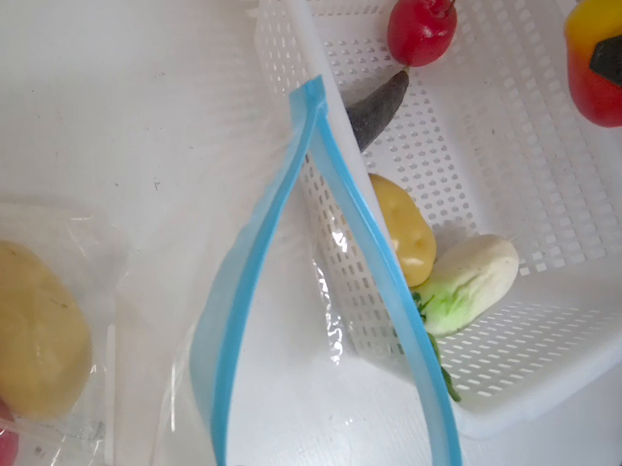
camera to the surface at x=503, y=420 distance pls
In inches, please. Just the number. 9.9
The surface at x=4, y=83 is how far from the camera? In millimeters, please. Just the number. 248
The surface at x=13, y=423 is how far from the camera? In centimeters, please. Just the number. 19.1
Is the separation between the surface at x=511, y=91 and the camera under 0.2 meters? No.
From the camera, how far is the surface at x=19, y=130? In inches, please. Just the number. 9.7
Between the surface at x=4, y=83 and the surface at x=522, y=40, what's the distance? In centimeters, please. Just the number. 42.1
